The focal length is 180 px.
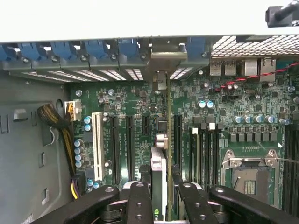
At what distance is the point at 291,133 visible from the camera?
0.234 m

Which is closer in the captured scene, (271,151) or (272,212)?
(272,212)

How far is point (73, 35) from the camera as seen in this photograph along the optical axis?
8.3 centimetres

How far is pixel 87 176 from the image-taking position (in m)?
0.239

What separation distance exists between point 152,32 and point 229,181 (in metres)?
0.228

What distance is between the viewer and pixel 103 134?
23.8cm

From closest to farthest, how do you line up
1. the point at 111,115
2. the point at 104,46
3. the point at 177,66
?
the point at 104,46 → the point at 177,66 → the point at 111,115

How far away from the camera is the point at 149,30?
0.272 feet

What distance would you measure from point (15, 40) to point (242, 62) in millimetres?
210

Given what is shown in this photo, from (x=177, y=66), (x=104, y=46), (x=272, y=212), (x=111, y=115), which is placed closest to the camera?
(x=272, y=212)

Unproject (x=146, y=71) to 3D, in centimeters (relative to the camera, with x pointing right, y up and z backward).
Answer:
(-0.2, 3.6, -15.3)

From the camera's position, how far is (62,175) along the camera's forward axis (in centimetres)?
22.2

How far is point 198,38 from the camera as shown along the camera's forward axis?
4.21 inches

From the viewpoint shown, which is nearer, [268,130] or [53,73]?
[53,73]

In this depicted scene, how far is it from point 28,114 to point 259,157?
0.886 ft

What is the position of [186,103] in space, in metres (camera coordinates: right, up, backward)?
(0.048, 0.014, -0.235)

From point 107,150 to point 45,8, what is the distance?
0.185m

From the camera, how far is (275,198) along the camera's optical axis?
0.243 metres

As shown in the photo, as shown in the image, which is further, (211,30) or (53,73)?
(53,73)

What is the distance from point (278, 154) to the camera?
0.783 ft

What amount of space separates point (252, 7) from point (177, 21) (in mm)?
34

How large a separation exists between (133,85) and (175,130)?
77 mm

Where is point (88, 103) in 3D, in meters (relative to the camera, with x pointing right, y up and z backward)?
(-0.077, 0.014, -0.236)
